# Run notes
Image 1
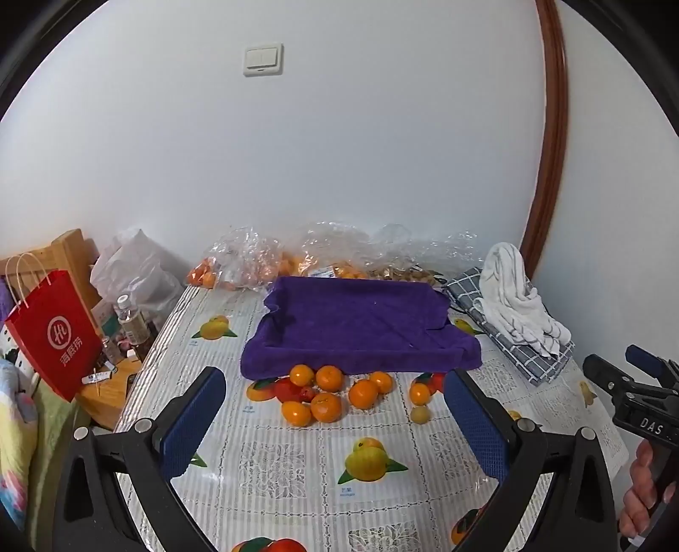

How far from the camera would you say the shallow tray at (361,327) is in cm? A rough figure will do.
47 cm
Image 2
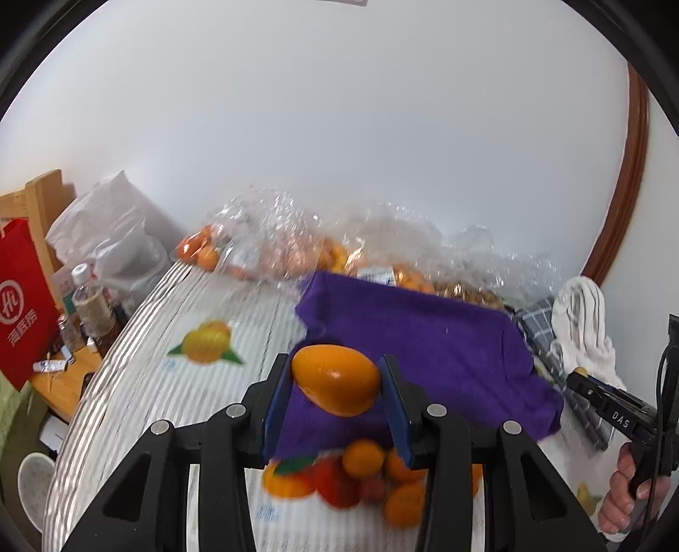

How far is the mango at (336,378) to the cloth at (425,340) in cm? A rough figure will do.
26 cm
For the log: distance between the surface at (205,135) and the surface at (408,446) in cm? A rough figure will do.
51 cm
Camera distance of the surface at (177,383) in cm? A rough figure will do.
21 cm
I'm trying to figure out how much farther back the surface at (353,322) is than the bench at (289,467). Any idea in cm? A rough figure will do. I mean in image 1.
23 cm
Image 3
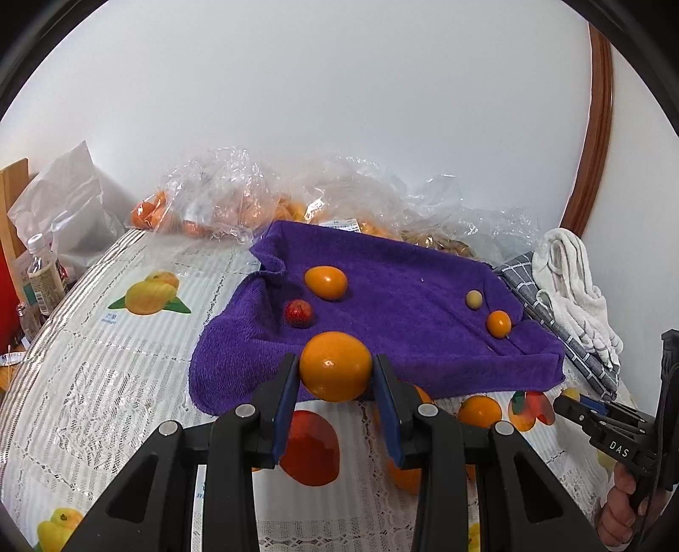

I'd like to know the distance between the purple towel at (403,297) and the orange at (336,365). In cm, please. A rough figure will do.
20 cm
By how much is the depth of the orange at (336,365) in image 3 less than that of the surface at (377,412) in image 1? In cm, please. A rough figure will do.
23 cm
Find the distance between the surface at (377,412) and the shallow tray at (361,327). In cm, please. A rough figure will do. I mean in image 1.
17 cm
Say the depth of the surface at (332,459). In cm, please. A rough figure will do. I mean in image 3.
14 cm
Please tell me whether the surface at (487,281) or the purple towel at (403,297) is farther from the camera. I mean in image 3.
the surface at (487,281)
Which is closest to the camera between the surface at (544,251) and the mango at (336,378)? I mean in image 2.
the mango at (336,378)
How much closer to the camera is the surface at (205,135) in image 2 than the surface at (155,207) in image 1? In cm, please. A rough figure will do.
20 cm
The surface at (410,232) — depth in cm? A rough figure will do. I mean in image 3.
40 cm
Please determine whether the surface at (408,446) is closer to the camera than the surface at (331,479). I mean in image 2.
yes
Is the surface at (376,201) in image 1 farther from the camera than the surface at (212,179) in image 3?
yes
